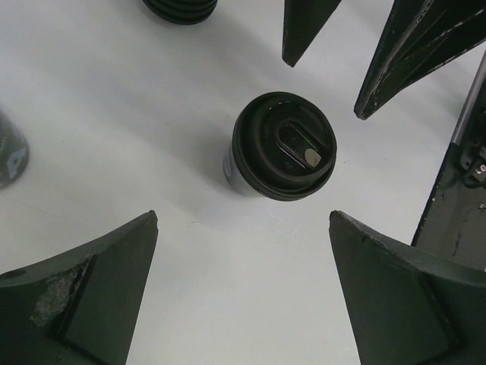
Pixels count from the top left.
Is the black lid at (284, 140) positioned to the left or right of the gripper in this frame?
The black lid at (284, 140)? right.
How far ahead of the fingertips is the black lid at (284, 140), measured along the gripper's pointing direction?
The black lid at (284, 140): 3.6 inches.
